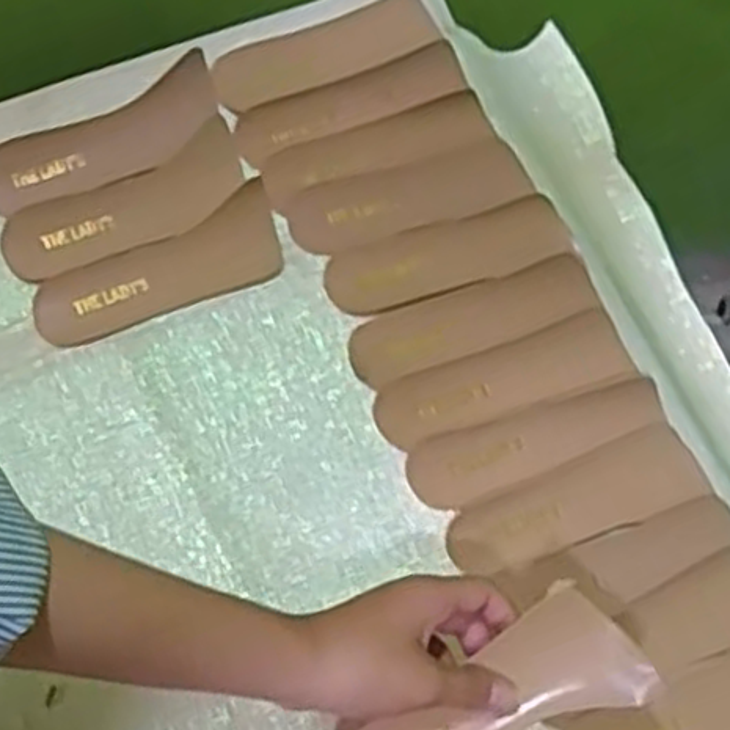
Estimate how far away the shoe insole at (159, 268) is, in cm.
62.8
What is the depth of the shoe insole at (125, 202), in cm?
63.9
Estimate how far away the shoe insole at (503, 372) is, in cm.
60.8
